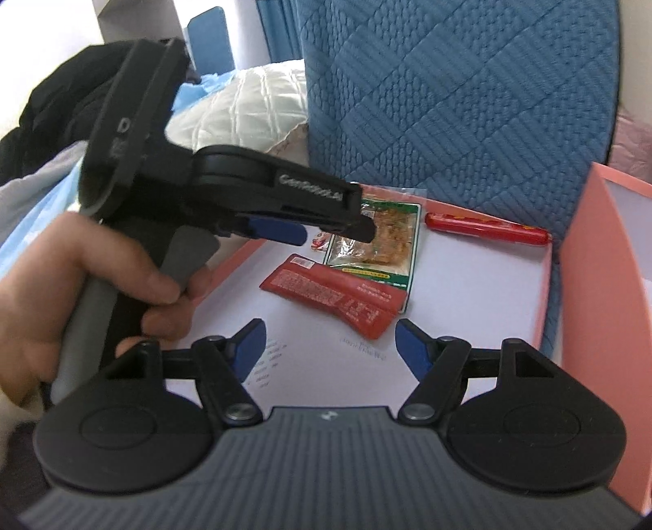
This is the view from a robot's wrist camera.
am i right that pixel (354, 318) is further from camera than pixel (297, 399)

Yes.

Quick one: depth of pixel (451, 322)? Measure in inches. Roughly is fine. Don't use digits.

Ten inches.

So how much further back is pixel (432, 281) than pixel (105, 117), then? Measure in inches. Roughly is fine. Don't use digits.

Eight inches.

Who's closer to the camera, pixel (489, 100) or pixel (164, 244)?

Pixel (164, 244).

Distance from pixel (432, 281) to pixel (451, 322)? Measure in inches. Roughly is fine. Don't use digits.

Two inches.

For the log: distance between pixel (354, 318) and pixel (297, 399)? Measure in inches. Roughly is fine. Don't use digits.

Three inches.

